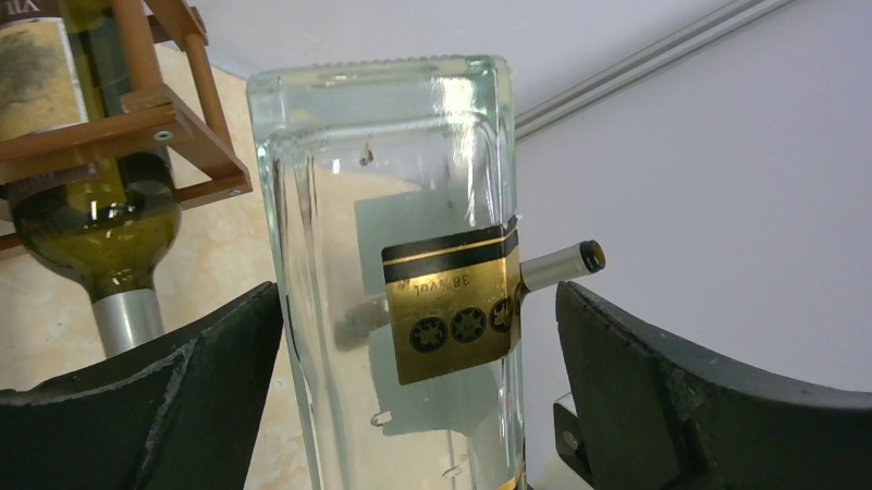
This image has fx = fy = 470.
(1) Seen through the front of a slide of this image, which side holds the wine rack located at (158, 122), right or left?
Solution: Left.
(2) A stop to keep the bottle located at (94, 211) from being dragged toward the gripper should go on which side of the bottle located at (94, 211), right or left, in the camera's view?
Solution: Right.
